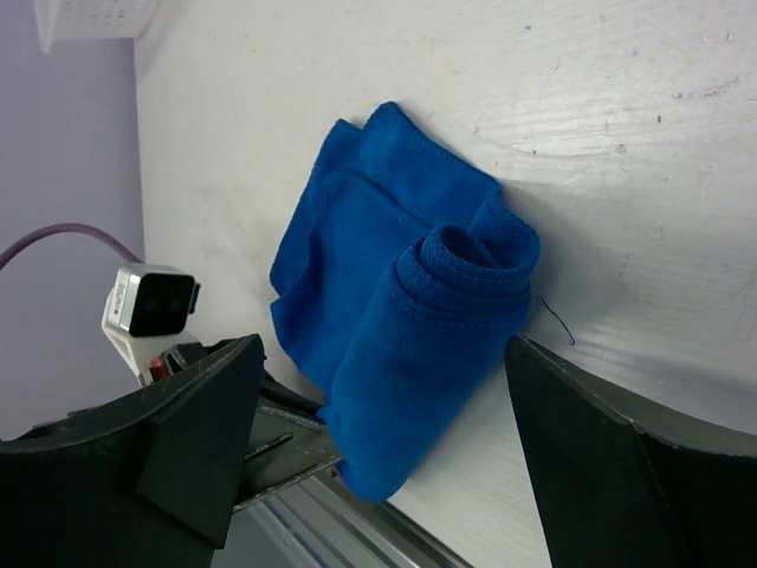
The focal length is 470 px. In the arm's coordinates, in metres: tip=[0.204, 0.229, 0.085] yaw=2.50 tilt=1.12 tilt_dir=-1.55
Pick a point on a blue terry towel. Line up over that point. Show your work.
Blue terry towel: at (403, 265)
Going straight down, the gripper lands at: (436, 338)
Offset right in the picture ≈ -0.004 m
Offset up in the picture ≈ 0.026 m
Picture right, in the arm's axes = (cos(yaw), sin(yaw)) = (cos(2.50), sin(2.50)) = (-0.801, 0.598)
Picture up, in the arm's axes = (-sin(yaw), cos(yaw)) = (-0.598, -0.801)
Move = offset right * picture right + offset up * picture up = -0.004 * (-0.801, 0.598) + 0.026 * (-0.598, -0.801) = (-0.012, -0.023) m
Goal = tip + move = (0.204, 0.229) + (-0.012, -0.023) = (0.192, 0.206) m
Length of the move = sqrt((-0.012)^2 + (-0.023)^2) = 0.026 m
Lined up before moving (within 0.02 m)? 0.026 >= 0.02, so no
